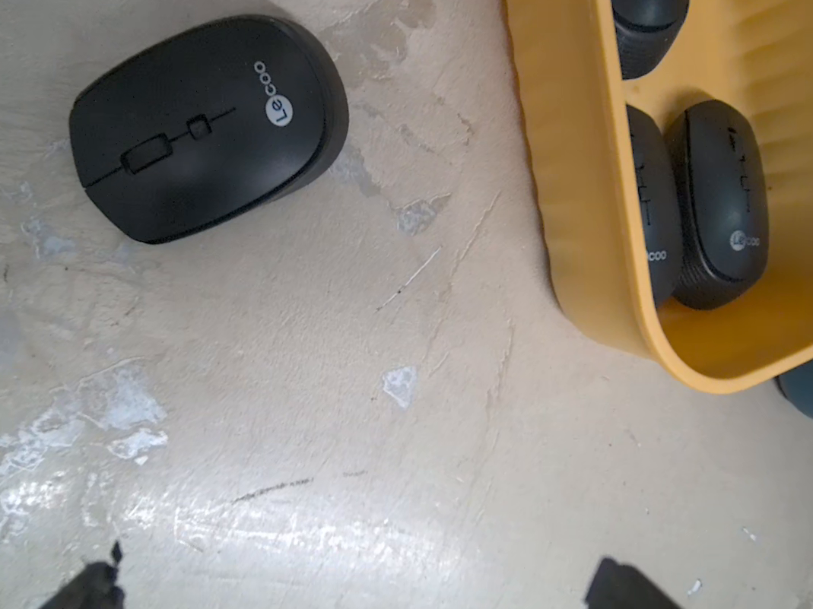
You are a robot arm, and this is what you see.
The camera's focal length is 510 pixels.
If the arm on the image's left takes whichever of the two is further left, which does it take, the black mouse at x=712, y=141 or the black mice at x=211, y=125? -> the black mice
Suppose a tracker confused the two and placed the black mice at the black mouse's location. In the image, is its error toward the left or right? -> right
Where would you grab the yellow plastic tub at x=783, y=45, its left or right side, to pull it in toward the middle of the image? -> left
